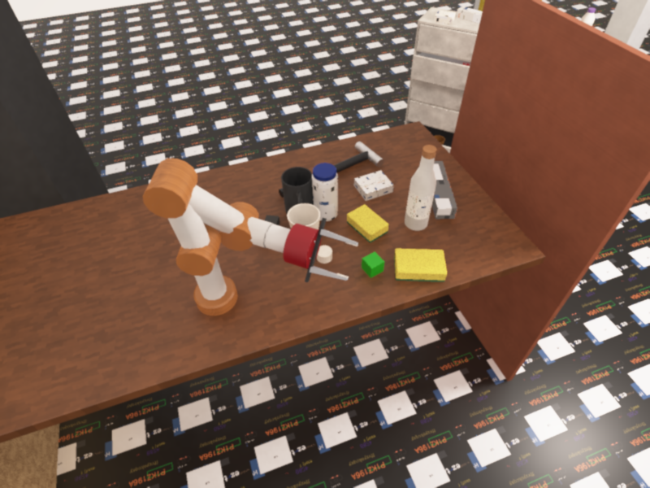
(1) Next, the distance between the bottle located at (422, 191) and the box located at (373, 185).
1) 14.5 centimeters
2) 20.5 centimeters
Solution: 2
(2) Report the depth value at the jar located at (325, 190).
1) 74.5 centimeters
2) 52.7 centimeters
3) 105.2 centimeters
Solution: 3
(3) How much distance separates the camera from the bottle located at (422, 191)?
1) 179.9 centimeters
2) 101.1 centimeters
Solution: 2
(4) Check: the spot at pixel (288, 237) nearer than 200 centimeters to camera?
1) No
2) Yes
Solution: 2
(5) How far away from the viewer does the spot at pixel (216, 216) sit?
1) 80.9 centimeters
2) 356.1 centimeters
3) 169.7 centimeters
4) 38.5 centimeters
Solution: 1
